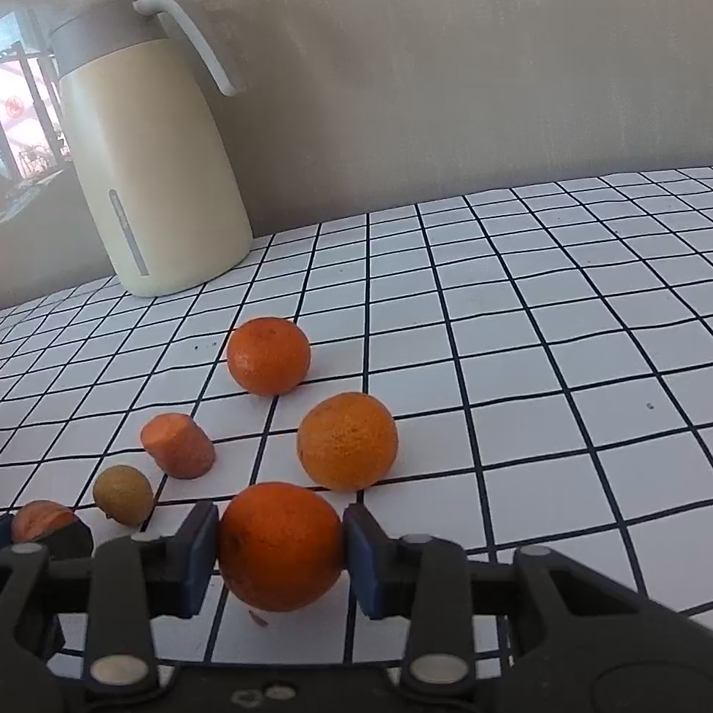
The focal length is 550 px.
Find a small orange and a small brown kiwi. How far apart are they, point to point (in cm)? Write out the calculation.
Small orange: at (280, 537), depth ≈ 12.0 cm
Small brown kiwi: at (122, 491), depth ≈ 22.1 cm
Gap across the image ≈ 6.8 cm
Depth gap = 22.1 - 12.0 = 10.1 cm
Distance = √(gap across the image² + depth gap²) = √(6.8² + 10.1²) = 12.2 cm
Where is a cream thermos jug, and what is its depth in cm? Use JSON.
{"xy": [154, 172], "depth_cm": 40.7}
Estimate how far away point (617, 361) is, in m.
0.224
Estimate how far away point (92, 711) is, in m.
0.049
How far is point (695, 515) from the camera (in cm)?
14.4
